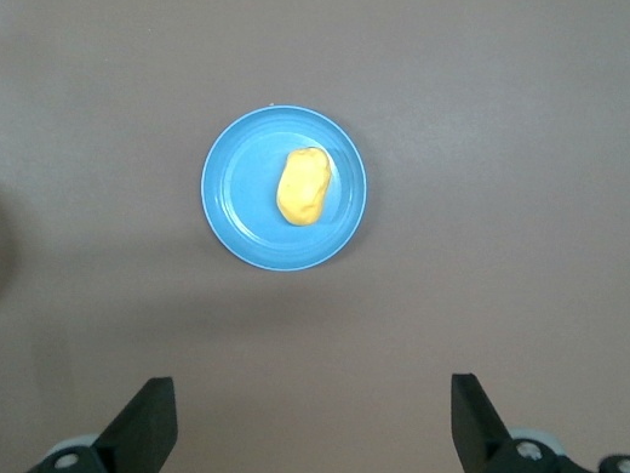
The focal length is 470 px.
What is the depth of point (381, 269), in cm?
59.4
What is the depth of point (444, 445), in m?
0.609
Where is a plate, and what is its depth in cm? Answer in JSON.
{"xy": [239, 193], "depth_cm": 57.8}
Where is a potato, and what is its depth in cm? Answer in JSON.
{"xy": [303, 186], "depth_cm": 54.9}
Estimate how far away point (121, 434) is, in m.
0.115
